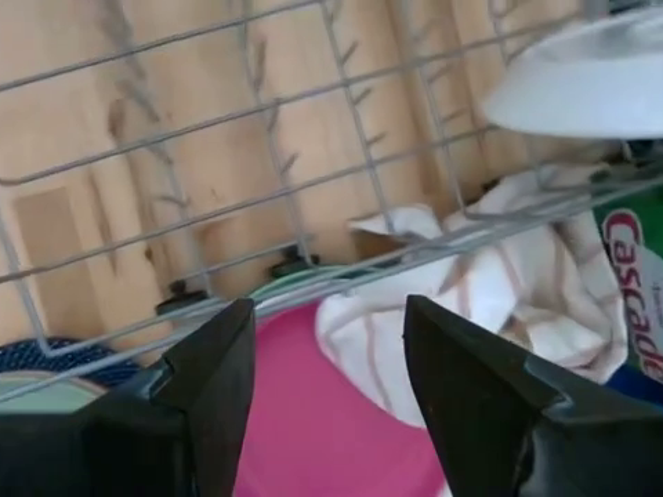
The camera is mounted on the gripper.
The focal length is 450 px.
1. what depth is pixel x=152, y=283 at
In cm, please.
36.3 cm.
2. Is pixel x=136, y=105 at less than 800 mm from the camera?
Yes.
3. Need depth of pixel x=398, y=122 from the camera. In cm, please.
39.3 cm.
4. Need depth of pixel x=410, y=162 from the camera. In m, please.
0.397 m.
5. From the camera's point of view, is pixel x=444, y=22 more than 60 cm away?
No.
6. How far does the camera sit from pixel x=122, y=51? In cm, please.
35.0 cm.
